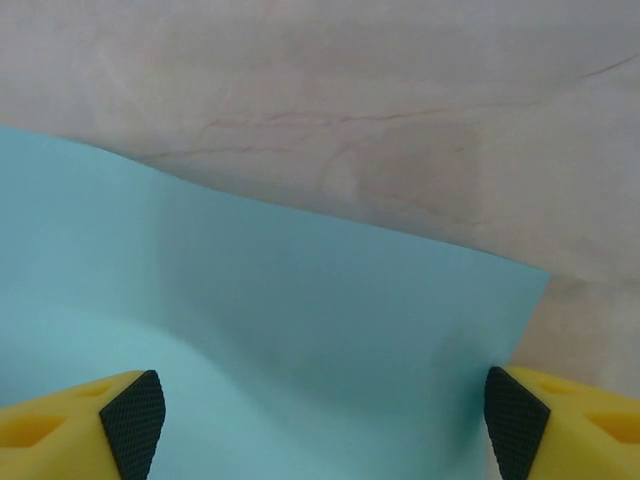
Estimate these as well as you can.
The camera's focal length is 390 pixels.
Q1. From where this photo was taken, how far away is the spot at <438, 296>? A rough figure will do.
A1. ~9 cm

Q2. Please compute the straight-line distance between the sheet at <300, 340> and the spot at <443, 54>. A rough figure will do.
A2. ~7 cm

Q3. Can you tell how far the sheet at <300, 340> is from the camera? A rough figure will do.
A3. ~10 cm

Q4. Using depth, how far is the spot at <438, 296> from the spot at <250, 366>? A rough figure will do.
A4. ~5 cm

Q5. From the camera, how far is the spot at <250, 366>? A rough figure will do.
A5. ~11 cm

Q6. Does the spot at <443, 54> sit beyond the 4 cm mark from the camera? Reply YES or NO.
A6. YES

